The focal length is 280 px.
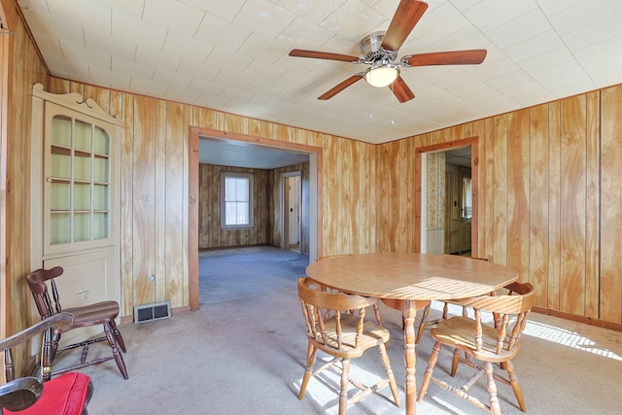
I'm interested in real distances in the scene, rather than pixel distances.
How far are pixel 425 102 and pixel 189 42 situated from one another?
2469 millimetres

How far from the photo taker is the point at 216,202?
315 inches

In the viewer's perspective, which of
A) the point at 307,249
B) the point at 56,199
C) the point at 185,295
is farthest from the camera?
the point at 307,249

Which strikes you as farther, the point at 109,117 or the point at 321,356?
the point at 109,117

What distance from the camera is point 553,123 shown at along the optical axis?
10.3 ft

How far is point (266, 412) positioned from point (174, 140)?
291 centimetres

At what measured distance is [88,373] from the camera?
2.02 meters

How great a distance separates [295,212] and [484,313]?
19.2 ft

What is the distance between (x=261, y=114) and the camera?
364cm

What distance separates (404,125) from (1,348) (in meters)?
4.31

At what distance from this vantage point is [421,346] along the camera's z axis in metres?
2.41

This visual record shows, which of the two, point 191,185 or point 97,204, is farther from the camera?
point 191,185

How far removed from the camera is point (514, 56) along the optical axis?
2209mm

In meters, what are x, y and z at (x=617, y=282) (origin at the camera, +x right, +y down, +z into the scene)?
(3.07, 0.75, 2.77)

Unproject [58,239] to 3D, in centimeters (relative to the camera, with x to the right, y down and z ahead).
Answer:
(-220, 28, 241)

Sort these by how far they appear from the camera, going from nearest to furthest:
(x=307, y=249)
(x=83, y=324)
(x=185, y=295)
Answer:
(x=83, y=324), (x=185, y=295), (x=307, y=249)

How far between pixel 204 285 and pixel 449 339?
376cm

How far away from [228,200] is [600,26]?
7.81 metres

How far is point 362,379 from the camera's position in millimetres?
1943

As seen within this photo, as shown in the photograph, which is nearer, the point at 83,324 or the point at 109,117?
the point at 83,324

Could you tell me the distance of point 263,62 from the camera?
2.36m

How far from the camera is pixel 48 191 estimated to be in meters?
2.23

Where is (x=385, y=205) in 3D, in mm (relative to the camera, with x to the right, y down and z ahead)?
(1373, -36, 5109)
